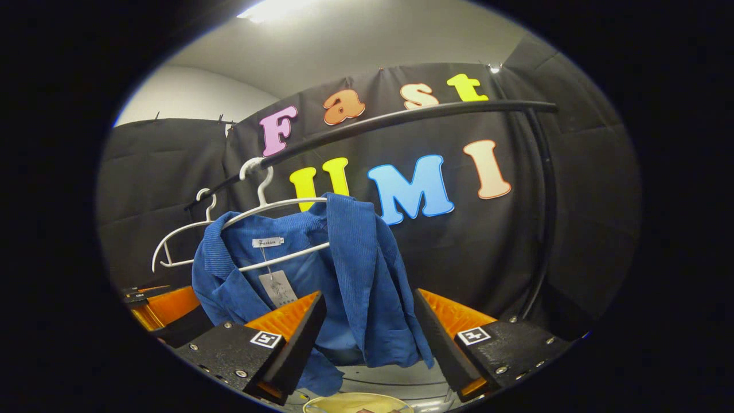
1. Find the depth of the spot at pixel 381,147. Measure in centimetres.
around 87.4cm
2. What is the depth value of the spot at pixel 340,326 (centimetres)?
around 33.4cm
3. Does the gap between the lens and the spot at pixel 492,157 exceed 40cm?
yes
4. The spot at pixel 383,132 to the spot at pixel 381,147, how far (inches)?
around 3.8in
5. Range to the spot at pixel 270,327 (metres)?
around 0.077m
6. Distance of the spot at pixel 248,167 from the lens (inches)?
around 10.3in
